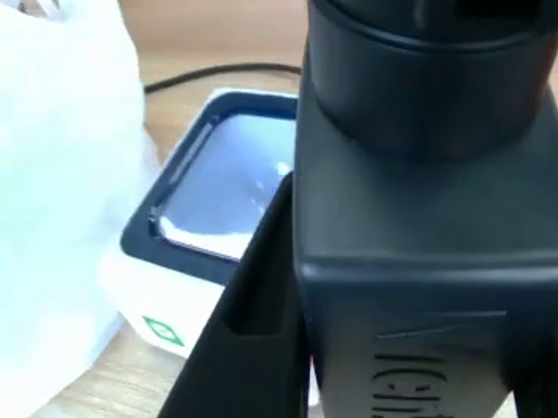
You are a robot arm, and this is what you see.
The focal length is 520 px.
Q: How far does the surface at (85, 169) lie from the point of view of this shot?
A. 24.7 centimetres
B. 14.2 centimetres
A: A
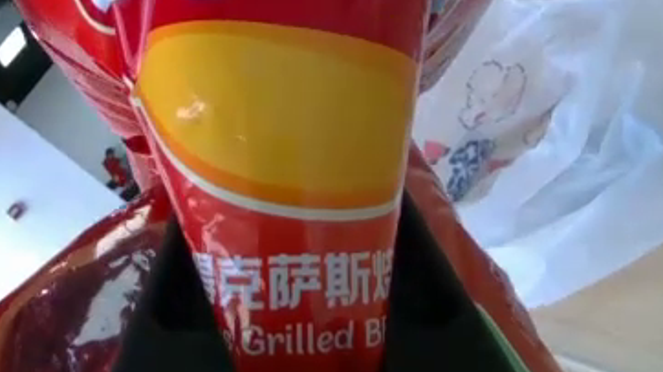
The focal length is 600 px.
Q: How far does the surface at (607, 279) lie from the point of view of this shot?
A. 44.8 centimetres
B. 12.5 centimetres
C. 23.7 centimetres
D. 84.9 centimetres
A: A
